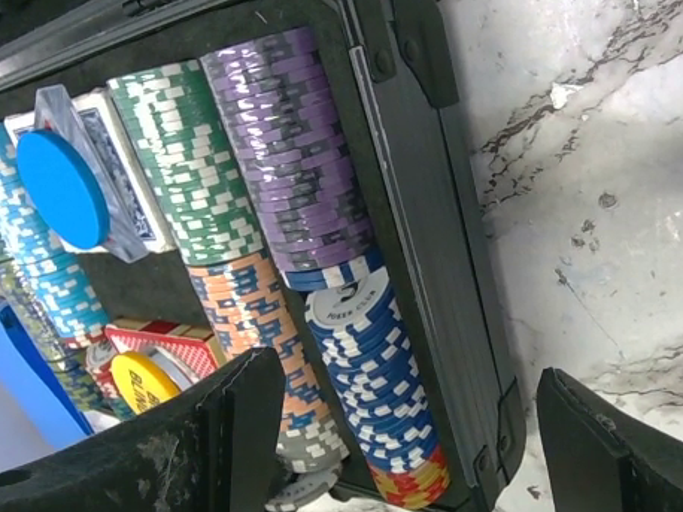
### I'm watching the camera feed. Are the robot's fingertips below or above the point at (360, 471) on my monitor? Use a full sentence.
The robot's fingertips appear above the point at (360, 471) in the camera image.

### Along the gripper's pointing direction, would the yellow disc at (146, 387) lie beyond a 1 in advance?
Yes

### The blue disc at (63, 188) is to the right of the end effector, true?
No

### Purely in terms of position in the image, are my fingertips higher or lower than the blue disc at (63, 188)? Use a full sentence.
The fingertips are lower in the image.

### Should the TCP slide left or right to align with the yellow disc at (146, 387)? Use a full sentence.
To center on the yellow disc at (146, 387), the arm must translate left.

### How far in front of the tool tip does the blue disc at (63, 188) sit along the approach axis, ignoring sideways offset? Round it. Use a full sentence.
Ignoring sideways offset, the blue disc at (63, 188) is ahead of the fingertips along the approach axis by 4 in.

